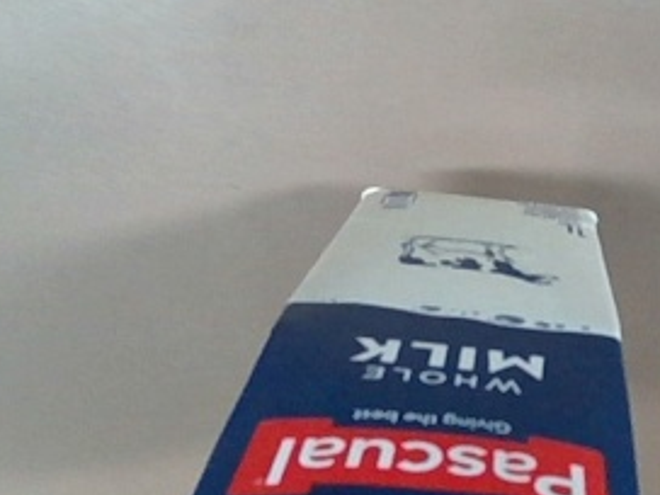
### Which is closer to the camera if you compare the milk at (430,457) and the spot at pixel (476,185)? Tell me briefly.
Pretty sure it's the milk at (430,457).

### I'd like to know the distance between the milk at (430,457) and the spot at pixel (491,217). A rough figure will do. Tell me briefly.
approx 12 centimetres

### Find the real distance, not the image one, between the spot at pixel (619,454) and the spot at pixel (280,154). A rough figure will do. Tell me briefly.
Approximately 24 centimetres.

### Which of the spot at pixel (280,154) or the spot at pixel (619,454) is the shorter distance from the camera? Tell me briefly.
The spot at pixel (619,454) is closer.

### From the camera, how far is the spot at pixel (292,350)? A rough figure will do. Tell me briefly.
The spot at pixel (292,350) sits about 17 centimetres away.

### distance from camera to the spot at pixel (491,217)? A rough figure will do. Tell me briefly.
Its depth is about 25 centimetres.

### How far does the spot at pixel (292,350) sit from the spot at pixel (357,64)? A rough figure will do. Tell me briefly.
19 centimetres

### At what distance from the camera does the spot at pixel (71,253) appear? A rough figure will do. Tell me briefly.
It's roughly 38 centimetres from the lens.

